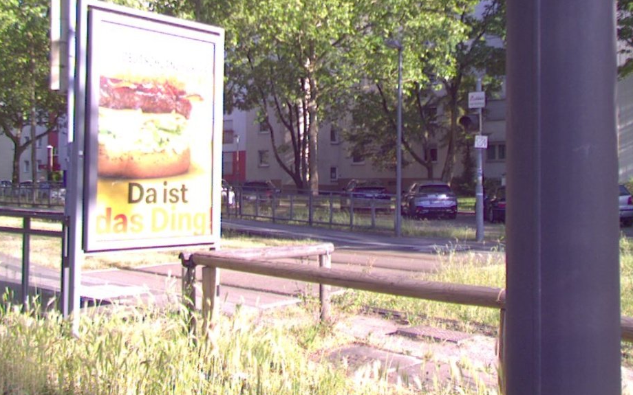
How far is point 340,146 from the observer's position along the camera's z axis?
53.6m

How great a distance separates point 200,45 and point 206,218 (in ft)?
4.93

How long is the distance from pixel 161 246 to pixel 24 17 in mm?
26997

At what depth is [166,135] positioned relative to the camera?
5824mm

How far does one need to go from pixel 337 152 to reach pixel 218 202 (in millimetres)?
47682

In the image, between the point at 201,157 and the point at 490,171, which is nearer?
the point at 201,157

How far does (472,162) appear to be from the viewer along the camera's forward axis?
148 ft

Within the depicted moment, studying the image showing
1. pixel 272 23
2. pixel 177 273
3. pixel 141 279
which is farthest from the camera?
pixel 272 23

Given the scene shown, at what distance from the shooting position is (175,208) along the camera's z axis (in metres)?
5.89

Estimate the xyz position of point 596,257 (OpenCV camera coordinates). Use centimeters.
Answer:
(448, 93, 1107)

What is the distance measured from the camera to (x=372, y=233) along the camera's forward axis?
17184 mm

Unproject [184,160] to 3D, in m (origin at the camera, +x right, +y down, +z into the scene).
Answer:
(-1.16, -0.32, 5.98)

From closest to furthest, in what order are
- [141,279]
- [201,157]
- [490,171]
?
[201,157], [141,279], [490,171]

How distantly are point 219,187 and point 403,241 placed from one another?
9811 millimetres

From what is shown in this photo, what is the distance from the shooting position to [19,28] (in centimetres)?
2757

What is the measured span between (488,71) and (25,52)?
82.0 ft

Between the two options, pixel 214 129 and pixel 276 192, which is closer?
pixel 214 129

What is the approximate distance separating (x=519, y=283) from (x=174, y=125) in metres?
4.94

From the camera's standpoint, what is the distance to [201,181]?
610cm

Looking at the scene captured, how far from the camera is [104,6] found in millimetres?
5439

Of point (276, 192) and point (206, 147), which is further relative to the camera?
point (276, 192)

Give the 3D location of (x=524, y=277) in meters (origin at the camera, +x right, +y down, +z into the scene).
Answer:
(2.63, 0.98, 8.77)

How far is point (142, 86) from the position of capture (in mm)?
5569
